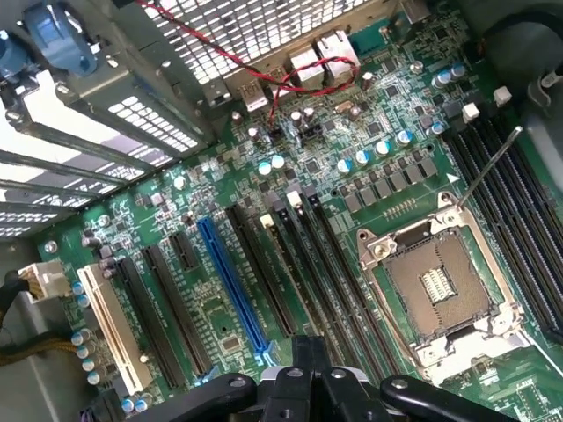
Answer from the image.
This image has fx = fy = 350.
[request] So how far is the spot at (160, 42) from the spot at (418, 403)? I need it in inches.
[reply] 6.2 in
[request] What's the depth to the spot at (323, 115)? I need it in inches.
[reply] 8.9 in
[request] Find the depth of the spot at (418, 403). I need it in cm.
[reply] 8.5 cm
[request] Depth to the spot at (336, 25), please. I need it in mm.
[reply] 194 mm
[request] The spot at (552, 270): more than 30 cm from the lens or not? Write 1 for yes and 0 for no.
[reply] 0
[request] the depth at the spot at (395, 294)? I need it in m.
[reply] 0.218 m
